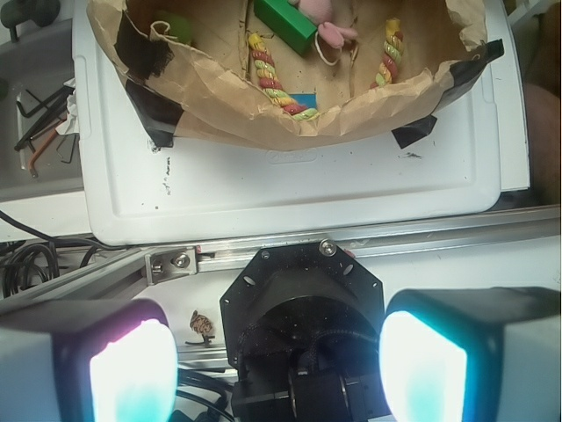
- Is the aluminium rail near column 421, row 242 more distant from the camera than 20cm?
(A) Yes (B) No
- A
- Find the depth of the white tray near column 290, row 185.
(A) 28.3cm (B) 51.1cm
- A
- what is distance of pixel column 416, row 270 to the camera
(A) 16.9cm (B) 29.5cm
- B
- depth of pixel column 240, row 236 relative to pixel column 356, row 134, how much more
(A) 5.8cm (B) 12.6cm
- B
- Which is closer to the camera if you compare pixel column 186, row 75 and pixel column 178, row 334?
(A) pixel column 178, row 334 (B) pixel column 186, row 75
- B
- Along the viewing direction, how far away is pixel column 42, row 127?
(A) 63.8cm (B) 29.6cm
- B
